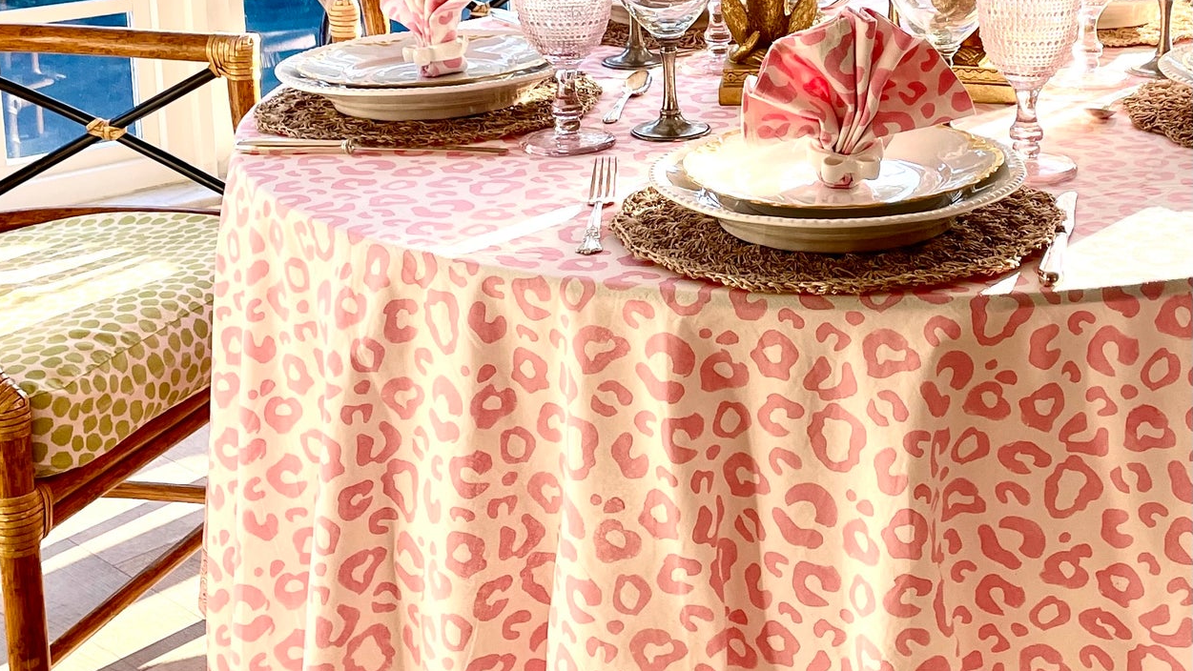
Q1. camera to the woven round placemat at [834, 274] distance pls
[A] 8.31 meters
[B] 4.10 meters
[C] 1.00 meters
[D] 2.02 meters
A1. [D]

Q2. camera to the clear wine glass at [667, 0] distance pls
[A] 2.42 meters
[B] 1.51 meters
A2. [A]

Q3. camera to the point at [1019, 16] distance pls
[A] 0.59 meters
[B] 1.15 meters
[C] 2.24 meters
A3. [C]

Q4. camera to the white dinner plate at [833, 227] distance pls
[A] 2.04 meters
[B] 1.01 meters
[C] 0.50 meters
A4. [A]

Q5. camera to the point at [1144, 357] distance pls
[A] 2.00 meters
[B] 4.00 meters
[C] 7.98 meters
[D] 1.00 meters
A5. [A]

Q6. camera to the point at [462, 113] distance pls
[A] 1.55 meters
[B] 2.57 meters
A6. [B]

